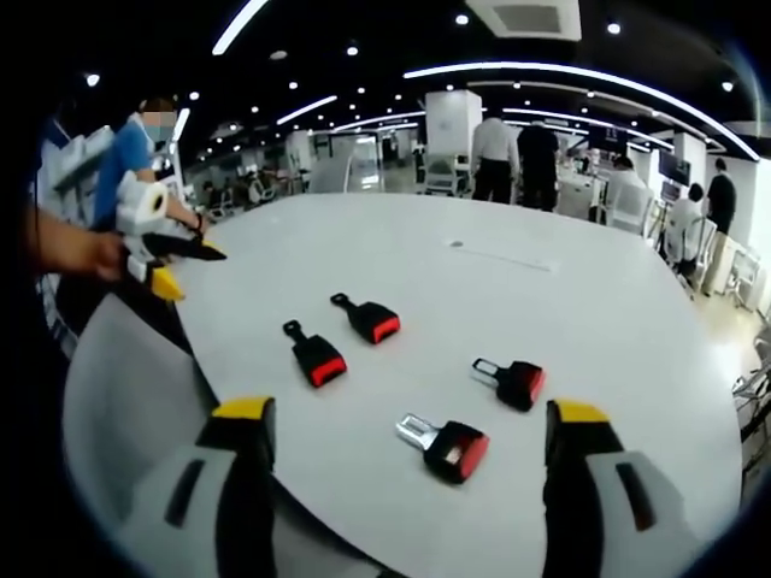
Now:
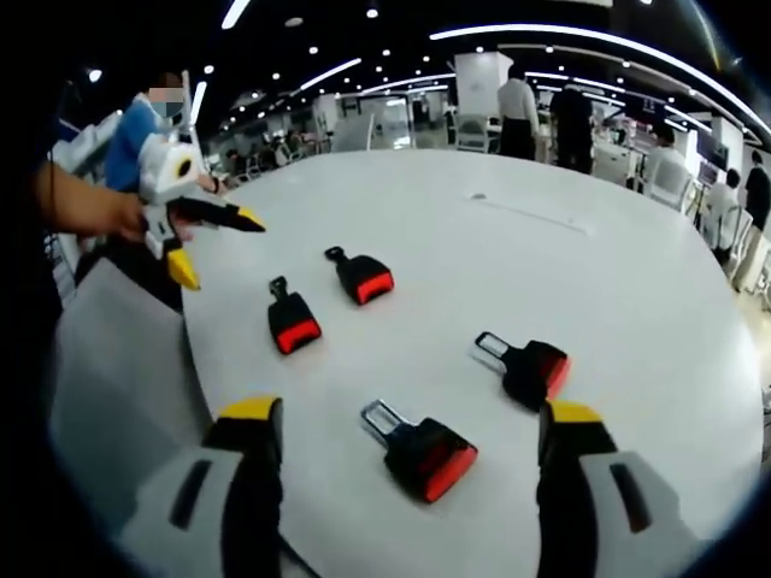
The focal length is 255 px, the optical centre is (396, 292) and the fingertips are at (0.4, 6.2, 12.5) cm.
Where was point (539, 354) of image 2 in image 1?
[521, 371]
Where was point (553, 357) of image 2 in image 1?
[532, 371]
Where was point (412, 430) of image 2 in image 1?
[439, 431]
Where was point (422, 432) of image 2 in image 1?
[447, 432]
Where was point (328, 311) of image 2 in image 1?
[347, 350]
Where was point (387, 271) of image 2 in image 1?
[395, 315]
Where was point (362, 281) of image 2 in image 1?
[376, 324]
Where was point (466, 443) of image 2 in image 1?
[482, 435]
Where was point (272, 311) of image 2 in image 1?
[297, 352]
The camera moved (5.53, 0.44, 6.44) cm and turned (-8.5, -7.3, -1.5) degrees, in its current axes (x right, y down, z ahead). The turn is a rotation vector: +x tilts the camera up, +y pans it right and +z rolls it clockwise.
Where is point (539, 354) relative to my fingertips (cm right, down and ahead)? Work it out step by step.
Match in image 1: (521, 371)
Lens distortion: too large to triangulate
Depth ≈ 17.8 cm
Right of the camera ≈ 11.5 cm
Down from the camera ≈ 5.0 cm
From the fingertips = (right, down, depth) - fingertips = (11.5, 5.0, 17.8) - (0.4, 6.2, 12.5) = (11.1, -1.2, 5.3) cm
Between the fingers? no
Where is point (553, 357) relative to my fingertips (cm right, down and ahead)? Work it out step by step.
Match in image 1: (532, 371)
Lens distortion: too large to triangulate
Depth ≈ 17.1 cm
Right of the camera ≈ 12.6 cm
Down from the camera ≈ 5.2 cm
From the fingertips = (right, down, depth) - fingertips = (12.6, 5.2, 17.1) - (0.4, 6.2, 12.5) = (12.2, -1.0, 4.6) cm
Between the fingers? no
